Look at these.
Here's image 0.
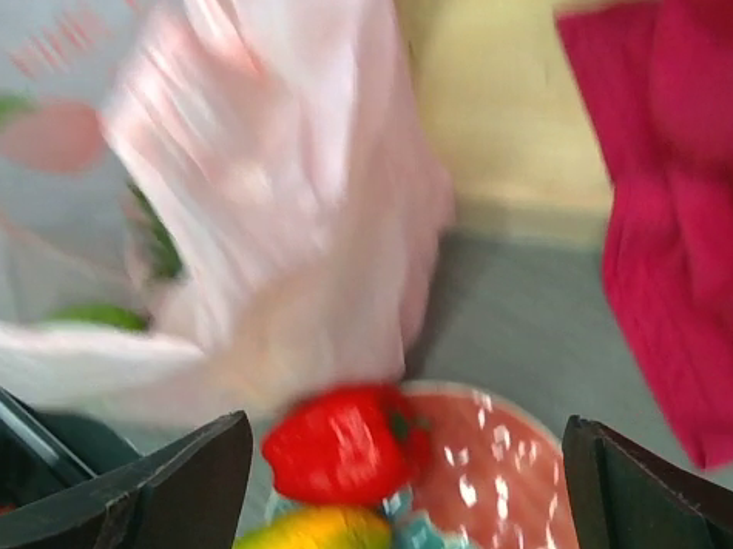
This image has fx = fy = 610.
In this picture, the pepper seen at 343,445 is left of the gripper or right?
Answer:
left
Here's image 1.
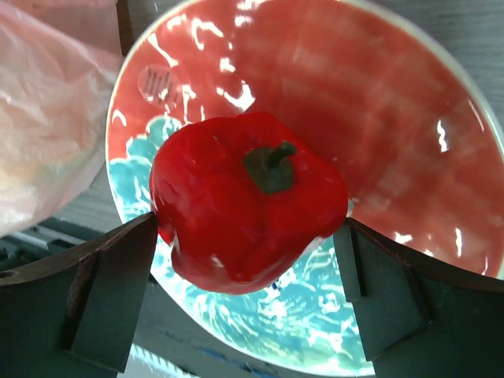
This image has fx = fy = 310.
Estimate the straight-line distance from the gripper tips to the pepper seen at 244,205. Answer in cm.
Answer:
4.0
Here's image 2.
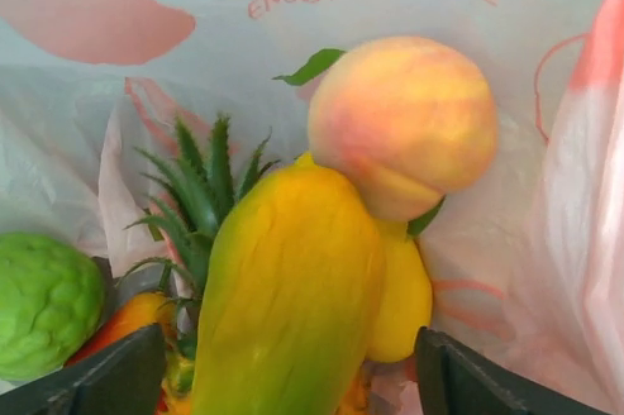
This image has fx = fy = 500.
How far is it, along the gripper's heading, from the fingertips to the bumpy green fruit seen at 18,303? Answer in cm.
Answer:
4.9
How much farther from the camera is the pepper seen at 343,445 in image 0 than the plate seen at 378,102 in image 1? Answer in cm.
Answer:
21.0
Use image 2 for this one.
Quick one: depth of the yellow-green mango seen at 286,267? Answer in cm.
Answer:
15.8
